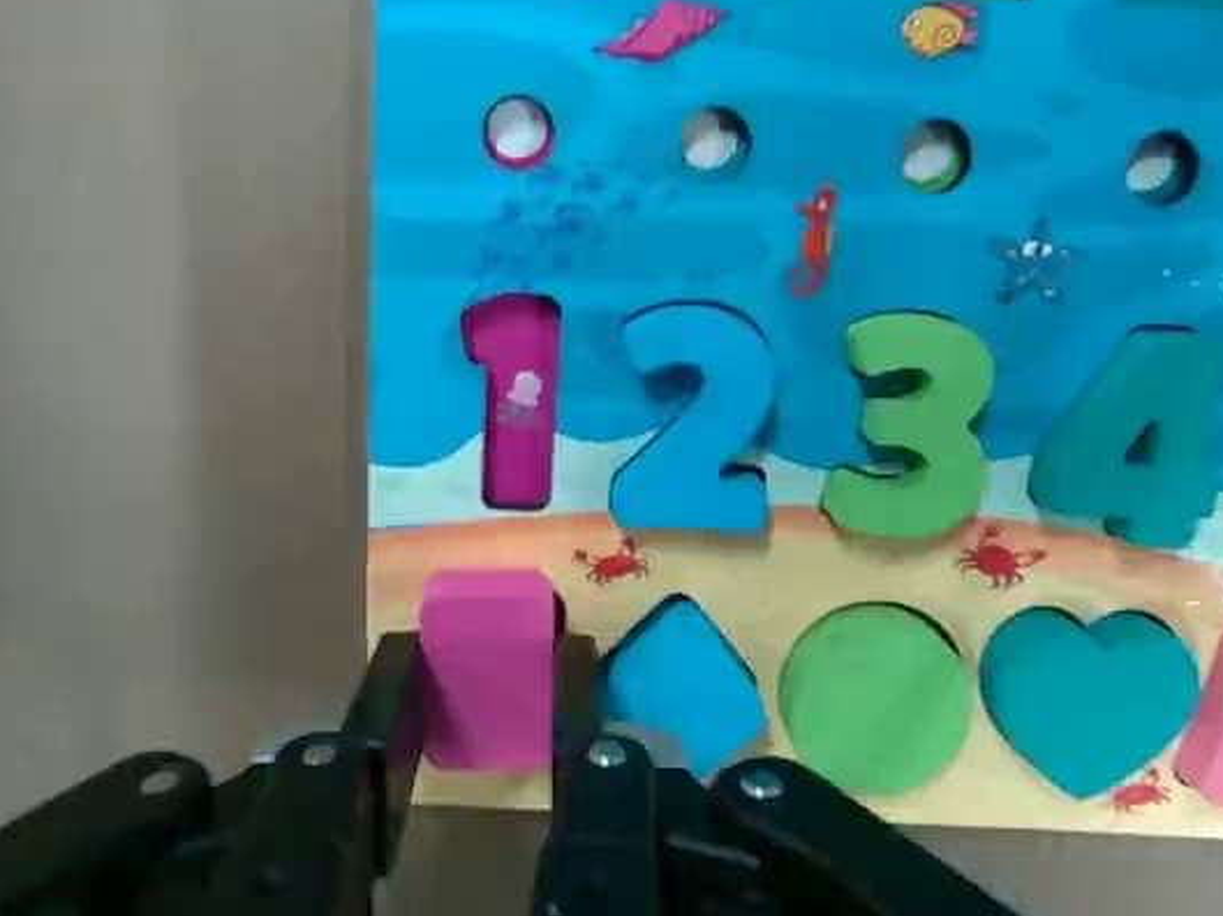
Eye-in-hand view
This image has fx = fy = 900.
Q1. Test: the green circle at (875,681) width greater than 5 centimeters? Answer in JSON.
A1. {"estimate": false}

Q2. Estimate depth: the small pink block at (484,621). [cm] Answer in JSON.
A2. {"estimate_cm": 14.9}

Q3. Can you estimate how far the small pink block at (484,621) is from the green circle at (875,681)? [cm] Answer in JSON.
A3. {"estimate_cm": 7.9}

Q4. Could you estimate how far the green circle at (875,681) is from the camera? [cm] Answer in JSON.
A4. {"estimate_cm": 17.1}

